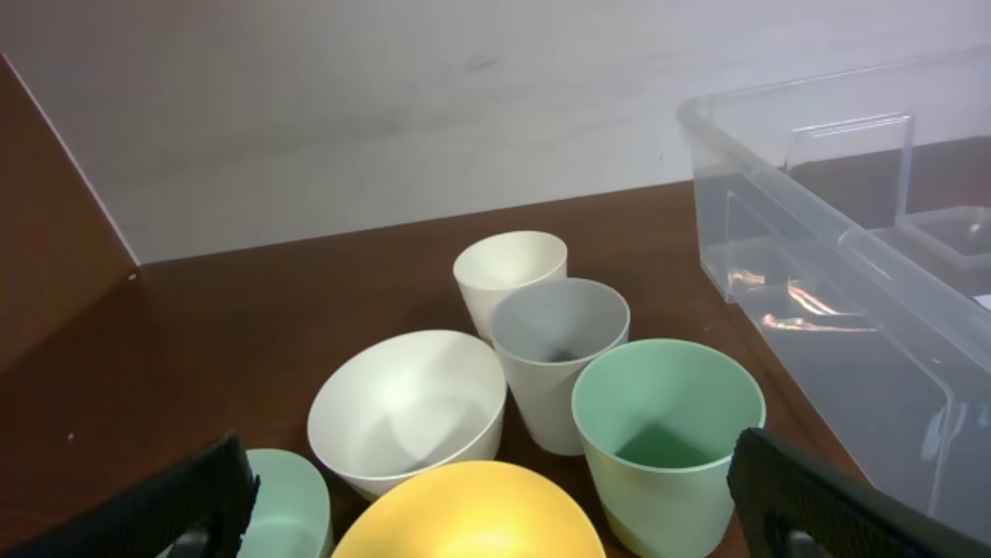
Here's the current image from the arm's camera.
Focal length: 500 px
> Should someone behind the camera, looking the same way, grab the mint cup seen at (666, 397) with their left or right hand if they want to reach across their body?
left
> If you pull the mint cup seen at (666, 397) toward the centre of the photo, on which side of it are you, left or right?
left
